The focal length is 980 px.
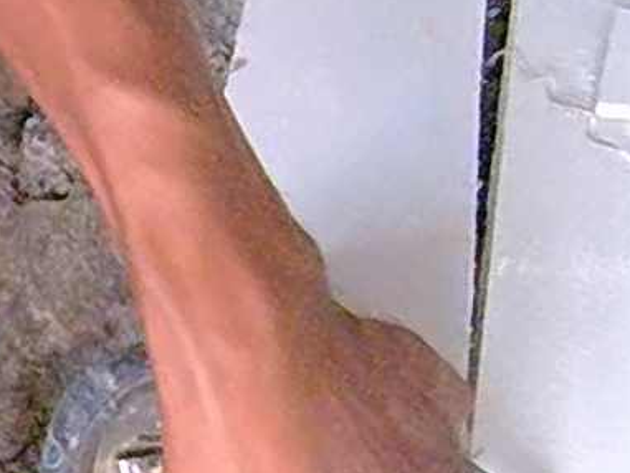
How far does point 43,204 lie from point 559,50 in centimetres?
22.5

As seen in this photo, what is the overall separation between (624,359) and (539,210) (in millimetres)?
62

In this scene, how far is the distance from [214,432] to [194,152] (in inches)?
2.35

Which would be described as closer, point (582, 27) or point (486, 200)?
point (486, 200)

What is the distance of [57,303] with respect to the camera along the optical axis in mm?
392

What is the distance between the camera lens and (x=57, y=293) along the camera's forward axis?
394 mm

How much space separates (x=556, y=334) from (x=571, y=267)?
0.086 ft

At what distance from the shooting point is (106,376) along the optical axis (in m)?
0.248

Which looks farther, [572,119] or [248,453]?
[572,119]

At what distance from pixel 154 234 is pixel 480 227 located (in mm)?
184

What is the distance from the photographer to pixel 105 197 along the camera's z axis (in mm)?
212

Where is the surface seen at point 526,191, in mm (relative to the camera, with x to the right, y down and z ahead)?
(78, -17, 378)

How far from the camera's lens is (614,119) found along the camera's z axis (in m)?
0.392

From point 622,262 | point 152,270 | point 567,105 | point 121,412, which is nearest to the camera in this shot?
point 152,270

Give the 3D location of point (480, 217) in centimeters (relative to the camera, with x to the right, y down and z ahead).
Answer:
(6.0, -0.7, 36.8)

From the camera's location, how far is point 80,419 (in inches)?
9.75

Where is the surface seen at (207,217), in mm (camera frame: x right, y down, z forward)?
(-23, -4, 206)

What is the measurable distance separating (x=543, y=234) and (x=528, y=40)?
9.9 cm

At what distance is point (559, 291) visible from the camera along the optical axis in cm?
35.6

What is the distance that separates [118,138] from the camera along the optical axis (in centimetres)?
20.5

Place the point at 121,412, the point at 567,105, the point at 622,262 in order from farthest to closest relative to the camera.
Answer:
the point at 567,105 → the point at 622,262 → the point at 121,412

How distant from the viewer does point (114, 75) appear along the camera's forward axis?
20.2cm

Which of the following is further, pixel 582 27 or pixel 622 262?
pixel 582 27
